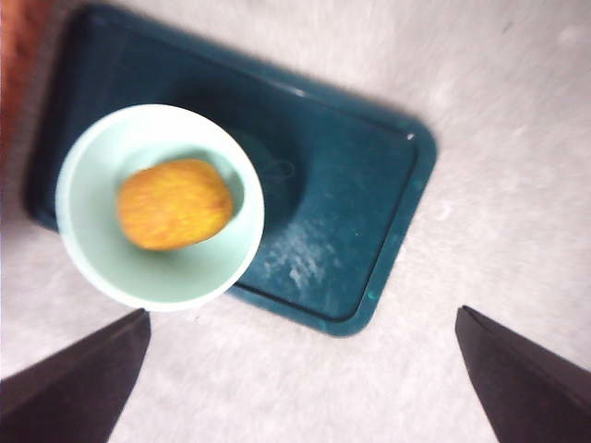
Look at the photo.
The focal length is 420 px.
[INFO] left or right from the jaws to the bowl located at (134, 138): left
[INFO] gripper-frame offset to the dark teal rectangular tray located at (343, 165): right by 28 millimeters, up by 3 millimeters, forward by 179 millimeters
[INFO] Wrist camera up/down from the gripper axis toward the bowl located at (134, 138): up
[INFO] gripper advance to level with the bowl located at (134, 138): 159 millimeters
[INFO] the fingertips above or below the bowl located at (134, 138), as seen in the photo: below
